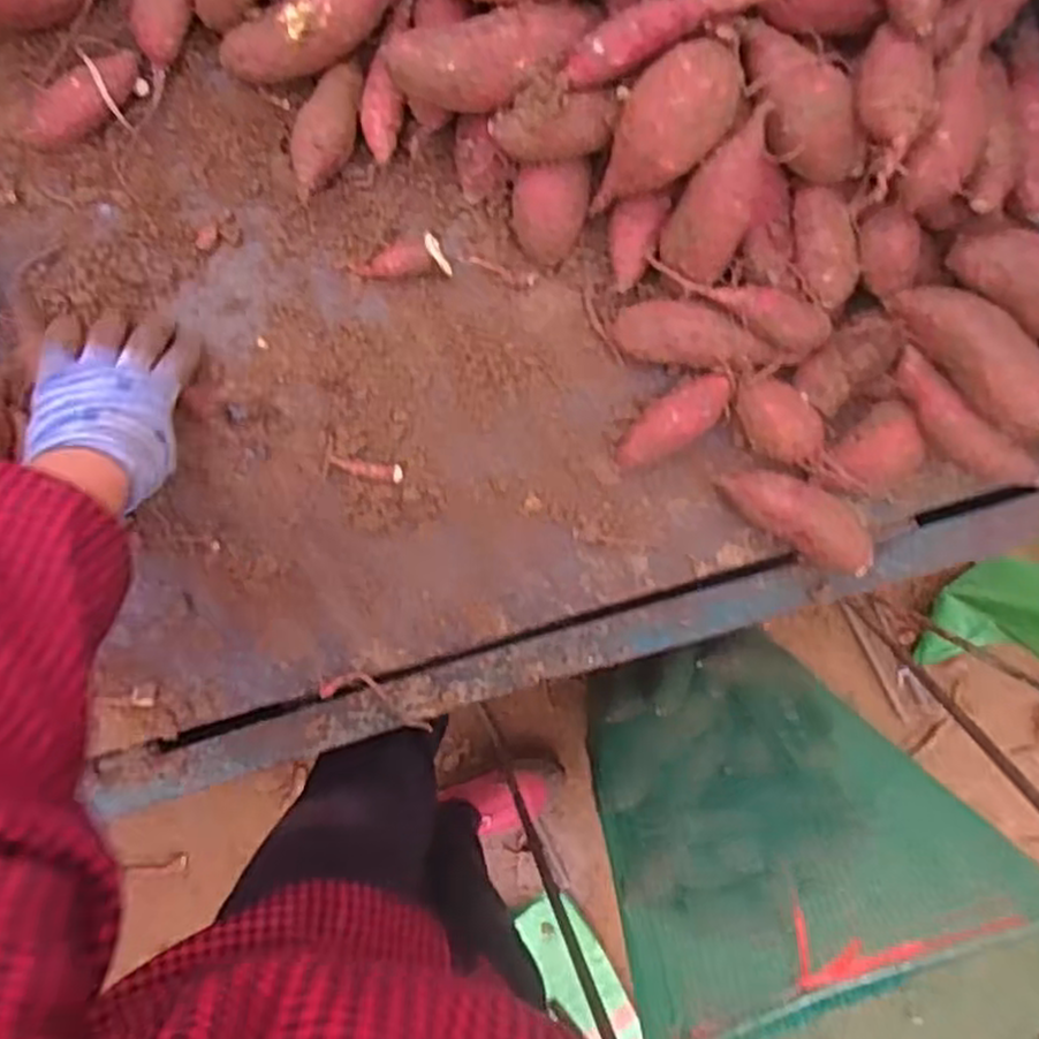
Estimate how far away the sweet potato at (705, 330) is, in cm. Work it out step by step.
Endpoints: (610, 333), (777, 353)
True size ≈ 12.0 cm
Size in pixels = √((777 - 610)² + (353 - 333)²) = 168 px
Focal length ≈ 840 px
Distance = focal length · true size / size in pixels = 840 · 12.0 / 168 = 60.0 cm
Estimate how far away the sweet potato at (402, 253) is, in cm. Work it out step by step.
Endpoints: (351, 266), (449, 261)
True size ≈ 7.1 cm
Size in pixels = √((449 - 351)² + (266 - 261)²) = 98 px
Distance = focal length · true size / size in pixels = 840 · 7.1 / 98 = 60.9 cm
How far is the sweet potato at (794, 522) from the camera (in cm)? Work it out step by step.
Endpoints: (720, 474), (868, 570)
True size ≈ 12.8 cm
Size in pixels = √((868 - 720)² + (570 - 474)²) = 176 px
Distance = focal length · true size / size in pixels = 840 · 12.8 / 176 = 61.1 cm
